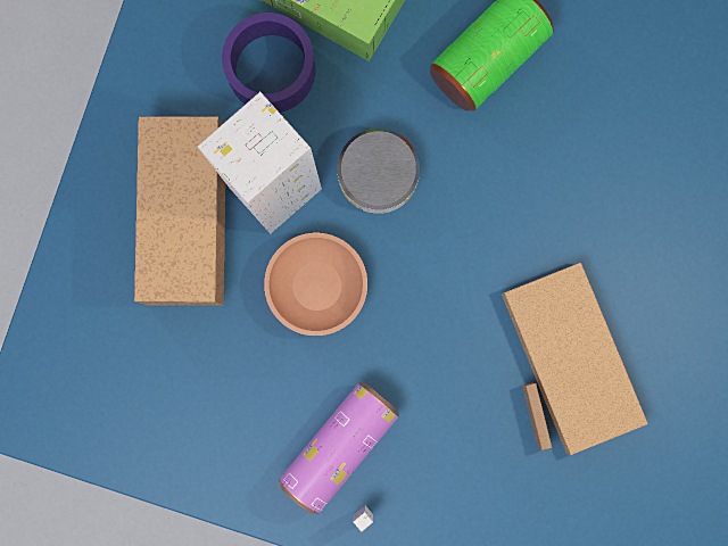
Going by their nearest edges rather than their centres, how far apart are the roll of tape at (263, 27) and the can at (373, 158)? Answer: 7.0 centimeters
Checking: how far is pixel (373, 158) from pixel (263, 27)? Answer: 18.1 centimeters
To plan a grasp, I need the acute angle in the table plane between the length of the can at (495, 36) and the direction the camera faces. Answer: 49 degrees
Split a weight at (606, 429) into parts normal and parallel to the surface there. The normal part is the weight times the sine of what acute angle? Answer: 90 degrees
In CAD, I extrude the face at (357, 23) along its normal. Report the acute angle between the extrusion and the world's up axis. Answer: 0 degrees
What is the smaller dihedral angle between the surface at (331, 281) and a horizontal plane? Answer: 0 degrees
